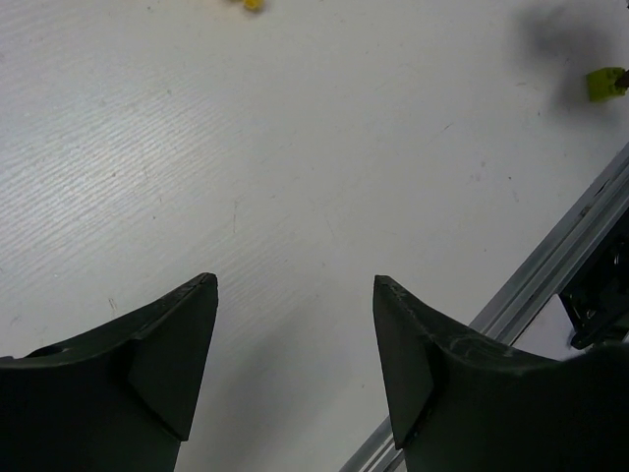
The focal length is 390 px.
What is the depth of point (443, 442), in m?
0.072
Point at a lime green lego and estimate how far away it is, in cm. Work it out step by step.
Location: (601, 81)
Endpoints: (605, 68), (608, 99)
Size in the image = √((608 - 605)² + (99 - 68)²) = 31 px
Real size ≈ 3.3 cm
Depth = focal length · real size / size in the image = 390 · 3.3 / 31 = 41.5 cm
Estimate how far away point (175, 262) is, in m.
0.249
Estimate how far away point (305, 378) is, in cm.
28.3
